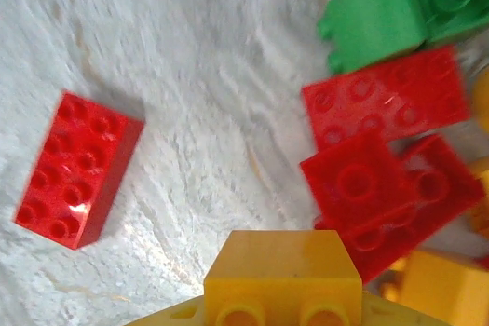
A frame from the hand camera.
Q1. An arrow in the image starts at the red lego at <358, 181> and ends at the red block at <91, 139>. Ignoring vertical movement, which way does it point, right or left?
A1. Left.

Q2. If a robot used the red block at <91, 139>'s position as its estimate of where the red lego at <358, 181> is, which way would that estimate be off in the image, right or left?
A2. Left.

